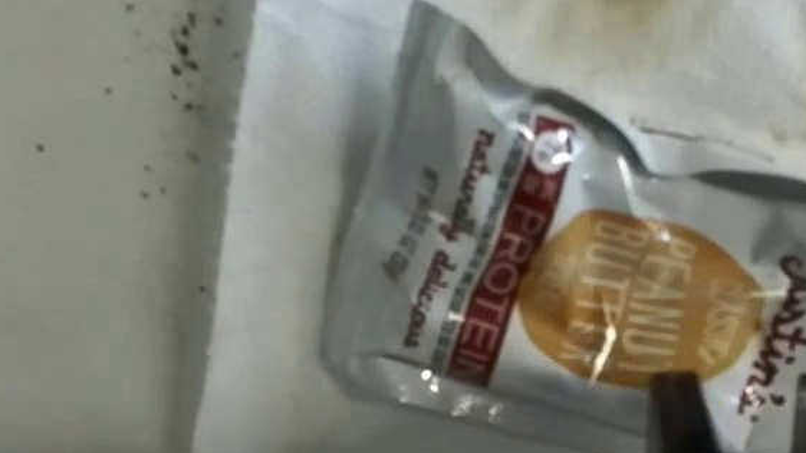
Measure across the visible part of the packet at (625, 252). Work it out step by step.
Real size ≈ 6.1 cm
Opposite edges: (569, 444), (661, 134)
Size in the image = √((661 - 569)² + (444 - 134)²) = 323 px
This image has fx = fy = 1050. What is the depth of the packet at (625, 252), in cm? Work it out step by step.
Depth = focal length × real size / size in the image = 1050 × 6.1 / 323 = 19.8 cm
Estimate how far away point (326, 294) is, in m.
0.195
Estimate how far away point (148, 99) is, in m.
0.184
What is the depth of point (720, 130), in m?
0.182
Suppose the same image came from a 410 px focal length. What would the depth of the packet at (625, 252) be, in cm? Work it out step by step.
Depth = focal length × real size / size in the image = 410 × 6.1 / 323 = 7.7 cm
